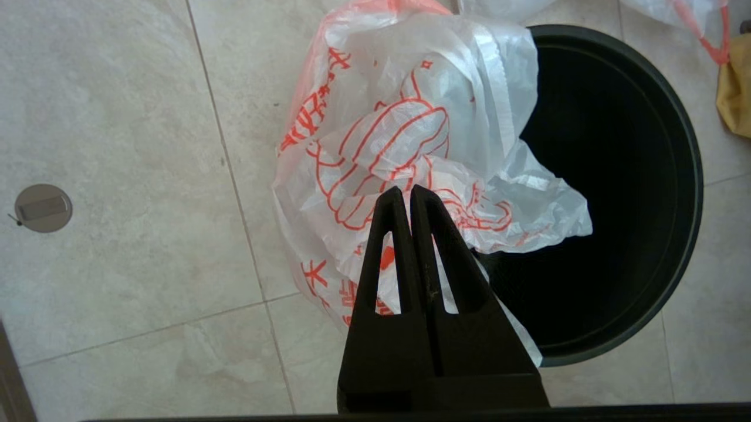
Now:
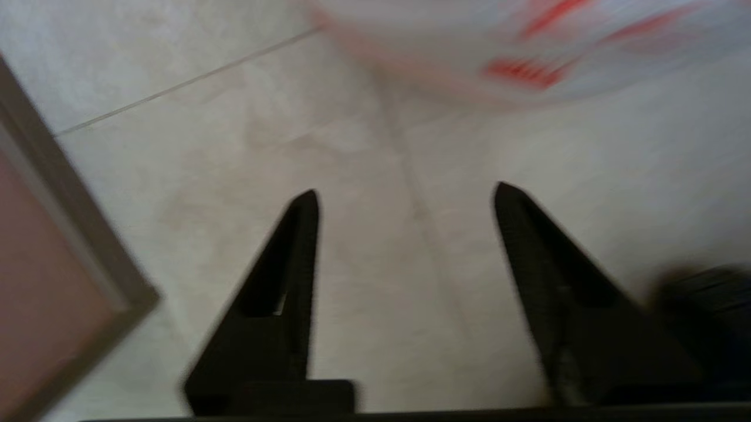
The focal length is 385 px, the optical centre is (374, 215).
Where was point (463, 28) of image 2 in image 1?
[326, 310]
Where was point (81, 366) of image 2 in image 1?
out of view
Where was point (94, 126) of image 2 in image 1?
[56, 360]
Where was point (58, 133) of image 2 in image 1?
[23, 366]
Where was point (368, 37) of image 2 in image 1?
[268, 313]
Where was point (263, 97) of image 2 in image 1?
[194, 346]
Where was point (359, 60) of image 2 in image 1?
[262, 326]
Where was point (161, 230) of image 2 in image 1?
out of view
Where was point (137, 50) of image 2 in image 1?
[109, 312]
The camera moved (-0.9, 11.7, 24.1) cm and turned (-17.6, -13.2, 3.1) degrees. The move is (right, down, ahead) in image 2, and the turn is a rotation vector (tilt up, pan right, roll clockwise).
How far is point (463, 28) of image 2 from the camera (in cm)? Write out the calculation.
Match in image 1: (326, 310)
Lens distortion: small
Without the rotation = (326, 310) rotated by (17.6, 13.2, -3.1) degrees = (418, 189)
Shift in y = 189 − 28 = 161 px
Pixels from centre = 189 − 215 = -26 px
Depth = (focal length × move down − pixels from centre × move ahead) / shift = (385 × 11.7 − (-26) × 24.1) / 161 = (4504.5 − (-626.6)) / 161 = 5131.1 / 161 = 31.9 cm
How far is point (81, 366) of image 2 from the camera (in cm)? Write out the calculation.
Match in image 1: out of view, so can't triangulate
Depth by eye ≈ 30.3 cm
